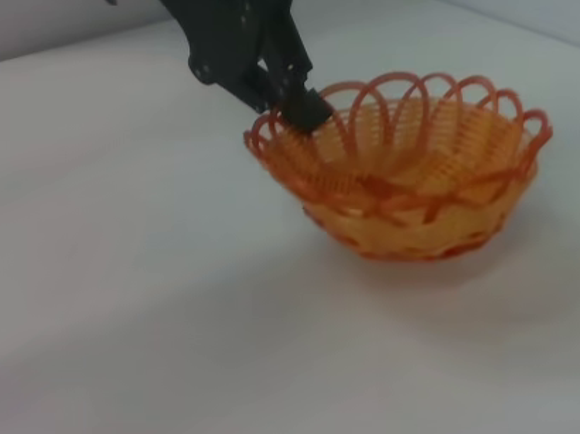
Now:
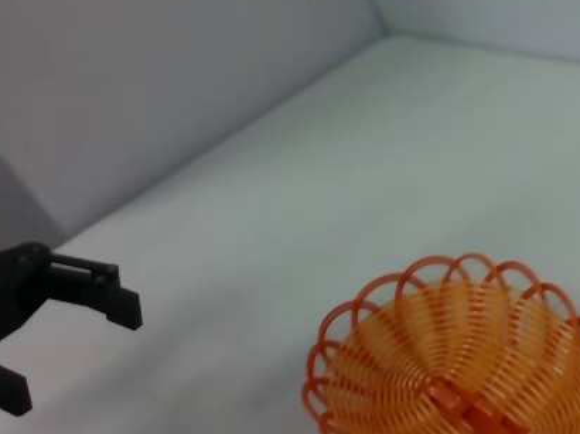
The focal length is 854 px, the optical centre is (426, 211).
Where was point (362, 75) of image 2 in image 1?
[329, 0]
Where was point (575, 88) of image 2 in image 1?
[529, 50]
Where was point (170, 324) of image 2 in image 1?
[93, 143]
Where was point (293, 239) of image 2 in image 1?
[234, 105]
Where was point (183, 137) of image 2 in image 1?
[138, 2]
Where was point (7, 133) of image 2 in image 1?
out of view
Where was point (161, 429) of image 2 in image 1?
[70, 217]
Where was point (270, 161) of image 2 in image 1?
hidden
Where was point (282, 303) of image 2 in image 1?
[213, 148]
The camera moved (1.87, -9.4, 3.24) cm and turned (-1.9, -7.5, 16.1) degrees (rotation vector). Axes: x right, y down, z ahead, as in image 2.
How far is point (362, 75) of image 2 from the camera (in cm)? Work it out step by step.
In image 1: (329, 0)
Lens distortion: small
Without the rotation = (329, 0) rotated by (1.9, 7.5, -16.1) degrees = (381, -8)
Shift in y = -8 - 75 = -83 px
Pixels from centre = -8 - 211 = -219 px
Depth = (focal length · move down - pixels from centre · move ahead) / shift = (854 · (-9.4) - (-219) · 3.24) / (-83) = (-8027.6 - (-709.56)) / (-83) = -7318.04 / (-83) = 88.2 cm
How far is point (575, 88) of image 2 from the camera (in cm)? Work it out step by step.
In image 1: (529, 50)
Lens distortion: small
Without the rotation = (529, 50) rotated by (1.9, 7.5, -16.1) degrees = (590, -22)
Shift in y = -22 - 88 = -110 px
Pixels from centre = -22 - 211 = -233 px
Depth = (focal length · move down - pixels from centre · move ahead) / shift = (854 · (-9.4) - (-233) · 3.24) / (-110) = (-8027.6 - (-754.92)) / (-110) = -7272.68 / (-110) = 66.1 cm
